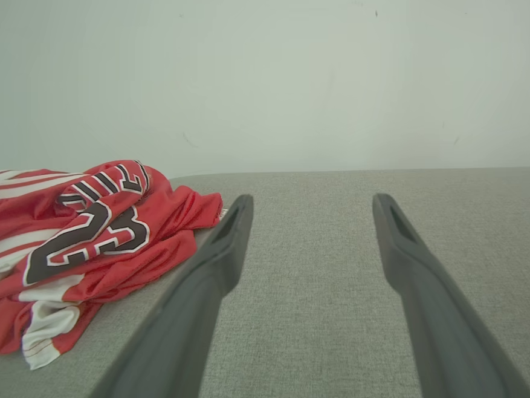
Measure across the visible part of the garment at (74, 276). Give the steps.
Actual size ≈ 14.6 cm
Endpoints: (66, 173), (80, 335)
Size in the image = sqrt((80 - 66)^2 + (335 - 173)^2) = 163 px
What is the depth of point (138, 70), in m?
0.569
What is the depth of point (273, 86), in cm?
57.8
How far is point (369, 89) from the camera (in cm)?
57.6
